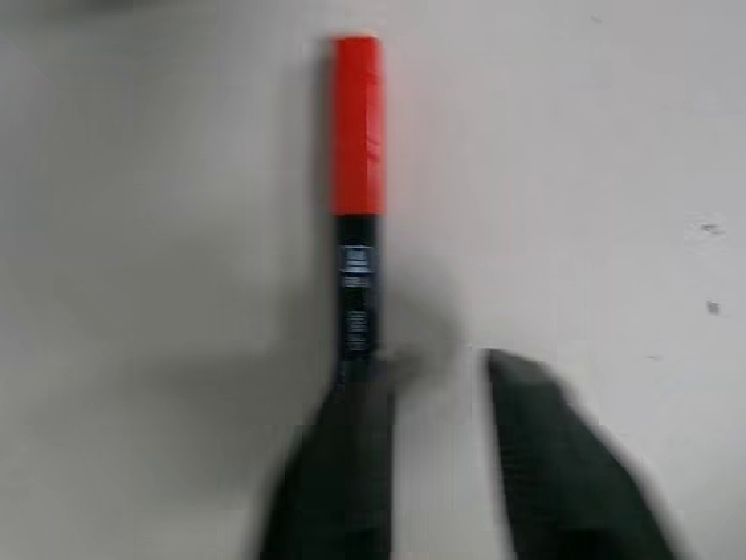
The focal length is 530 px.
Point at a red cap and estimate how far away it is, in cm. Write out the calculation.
Position in the image: (358, 116)
Endpoints: (357, 36), (357, 214)
Apparent size = 214 - 36 = 178 px
True size ≈ 3.2 cm
Distance from the camera = focal length × true size / apparent size = 530 × 3.2 / 178 = 9.5 cm
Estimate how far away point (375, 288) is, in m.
0.107
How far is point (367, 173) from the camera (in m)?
0.101
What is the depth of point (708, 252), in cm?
10.9
